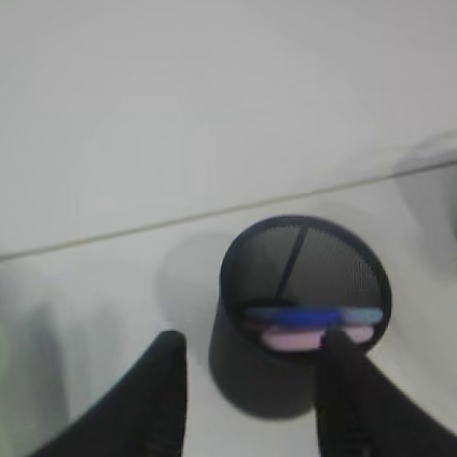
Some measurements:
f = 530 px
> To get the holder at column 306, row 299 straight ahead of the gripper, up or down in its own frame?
Down
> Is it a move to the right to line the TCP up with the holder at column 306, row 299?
Yes
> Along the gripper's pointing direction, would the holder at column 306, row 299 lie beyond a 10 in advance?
No
